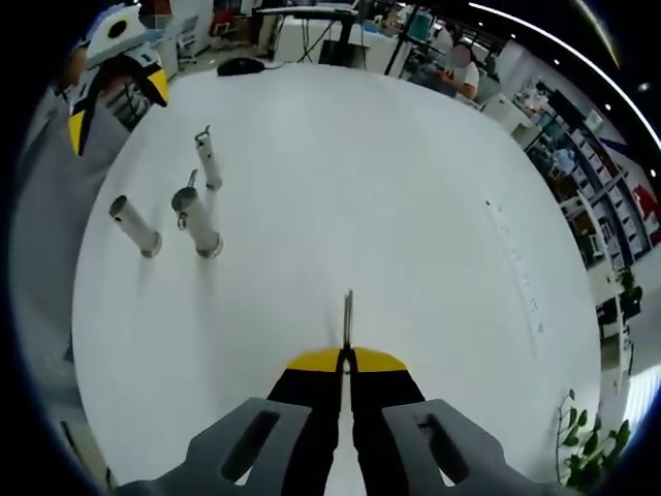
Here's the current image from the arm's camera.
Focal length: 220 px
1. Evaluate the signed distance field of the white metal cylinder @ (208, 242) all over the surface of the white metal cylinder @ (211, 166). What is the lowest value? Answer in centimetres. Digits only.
5.3
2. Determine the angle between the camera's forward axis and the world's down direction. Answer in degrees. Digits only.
29
